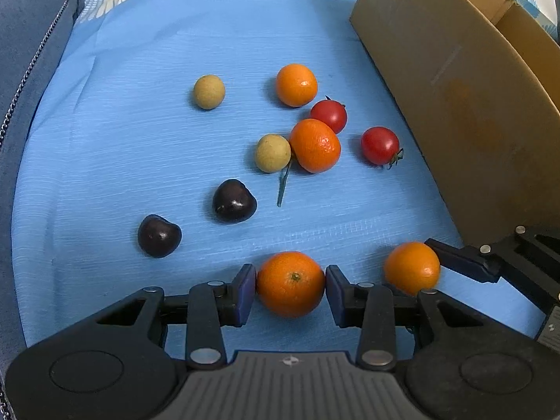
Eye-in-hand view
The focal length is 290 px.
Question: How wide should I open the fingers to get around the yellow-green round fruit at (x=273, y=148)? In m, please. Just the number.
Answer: 0.024

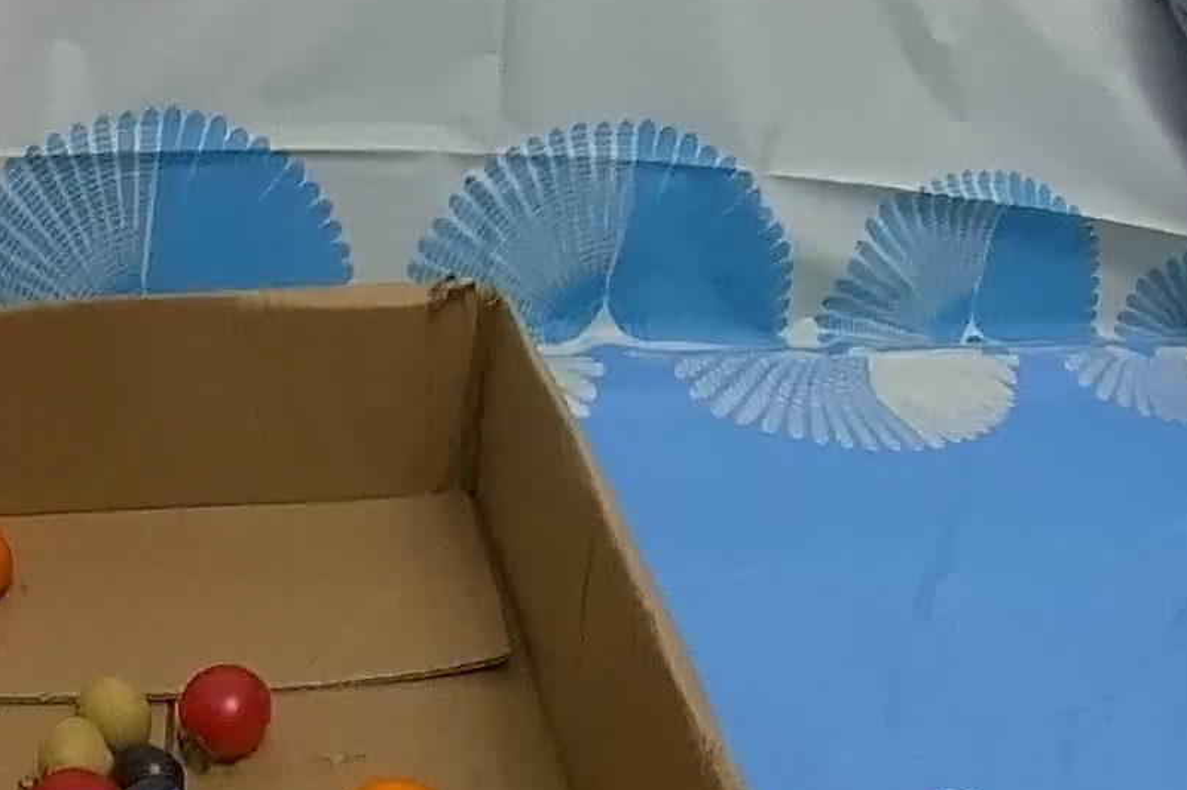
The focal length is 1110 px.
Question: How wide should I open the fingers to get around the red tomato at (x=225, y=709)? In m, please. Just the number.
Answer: 0.032

